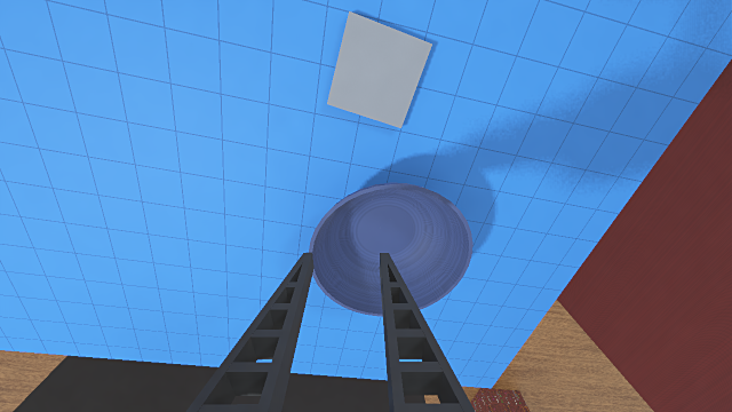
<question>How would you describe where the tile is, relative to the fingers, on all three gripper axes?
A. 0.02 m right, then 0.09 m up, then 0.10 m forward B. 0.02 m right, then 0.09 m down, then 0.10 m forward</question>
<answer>A</answer>
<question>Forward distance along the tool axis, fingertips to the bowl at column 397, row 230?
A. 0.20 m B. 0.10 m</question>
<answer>B</answer>
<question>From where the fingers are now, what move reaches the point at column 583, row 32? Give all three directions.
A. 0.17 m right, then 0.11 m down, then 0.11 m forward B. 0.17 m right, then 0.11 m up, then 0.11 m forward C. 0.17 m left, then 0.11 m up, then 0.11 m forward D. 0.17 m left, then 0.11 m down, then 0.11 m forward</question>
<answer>B</answer>
